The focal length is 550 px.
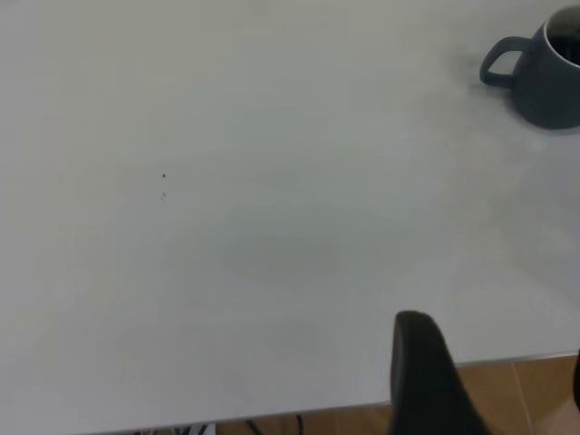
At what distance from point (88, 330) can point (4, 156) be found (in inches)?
8.28

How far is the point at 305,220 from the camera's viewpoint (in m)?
0.518

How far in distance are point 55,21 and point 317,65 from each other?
0.304 meters

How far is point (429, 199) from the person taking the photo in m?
0.523

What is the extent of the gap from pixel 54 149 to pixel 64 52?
0.127 m

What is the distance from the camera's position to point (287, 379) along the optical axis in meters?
0.457

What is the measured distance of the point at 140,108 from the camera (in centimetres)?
58.0

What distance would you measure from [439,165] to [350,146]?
0.288ft

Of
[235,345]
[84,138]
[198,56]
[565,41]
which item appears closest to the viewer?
[235,345]

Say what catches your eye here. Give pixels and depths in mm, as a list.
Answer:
- grey cup (546, 76): 493 mm

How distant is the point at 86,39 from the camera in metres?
0.623

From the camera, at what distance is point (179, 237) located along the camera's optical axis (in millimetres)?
514

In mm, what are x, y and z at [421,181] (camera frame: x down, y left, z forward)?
(-41, -120, 531)

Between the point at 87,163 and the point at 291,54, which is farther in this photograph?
the point at 291,54

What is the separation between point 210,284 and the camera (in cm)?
49.4

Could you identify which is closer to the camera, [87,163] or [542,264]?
[542,264]

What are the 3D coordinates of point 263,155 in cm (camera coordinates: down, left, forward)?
(-6.8, 3.3, 55.1)

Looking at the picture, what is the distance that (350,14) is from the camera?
62.7 centimetres
